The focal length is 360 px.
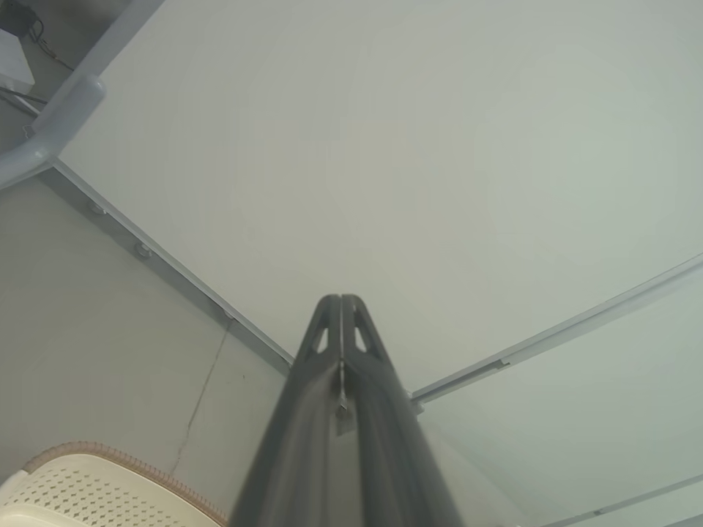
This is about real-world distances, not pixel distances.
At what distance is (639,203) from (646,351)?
44.9 cm

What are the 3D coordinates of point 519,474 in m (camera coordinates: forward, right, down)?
(1.185, 0.580, 0.728)

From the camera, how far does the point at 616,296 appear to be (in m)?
0.810

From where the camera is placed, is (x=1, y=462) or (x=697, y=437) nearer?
(x=1, y=462)

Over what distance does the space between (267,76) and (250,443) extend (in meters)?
0.684

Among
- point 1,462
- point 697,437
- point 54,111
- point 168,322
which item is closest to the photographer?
point 1,462

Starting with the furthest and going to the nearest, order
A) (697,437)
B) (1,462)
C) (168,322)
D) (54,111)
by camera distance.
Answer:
(697,437) → (168,322) → (54,111) → (1,462)

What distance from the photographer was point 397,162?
629 millimetres

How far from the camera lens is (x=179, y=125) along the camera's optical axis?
0.582 metres

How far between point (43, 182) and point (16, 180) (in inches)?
5.09

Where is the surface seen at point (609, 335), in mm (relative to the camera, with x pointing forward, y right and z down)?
(867, 638, 178)

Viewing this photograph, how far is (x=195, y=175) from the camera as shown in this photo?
0.626m

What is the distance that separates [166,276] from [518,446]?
3.728 ft

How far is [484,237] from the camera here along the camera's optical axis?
718 mm

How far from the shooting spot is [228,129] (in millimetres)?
589

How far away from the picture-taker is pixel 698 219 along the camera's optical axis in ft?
2.331

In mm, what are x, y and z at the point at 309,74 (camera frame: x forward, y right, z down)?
(551, -64, -288)

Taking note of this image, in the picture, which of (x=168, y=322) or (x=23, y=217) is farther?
(x=168, y=322)

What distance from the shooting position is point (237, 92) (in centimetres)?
56.0

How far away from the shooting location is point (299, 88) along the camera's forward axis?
56.1 centimetres

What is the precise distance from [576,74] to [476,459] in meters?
1.102

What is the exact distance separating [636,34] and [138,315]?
96.0 cm

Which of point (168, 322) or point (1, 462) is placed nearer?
point (1, 462)
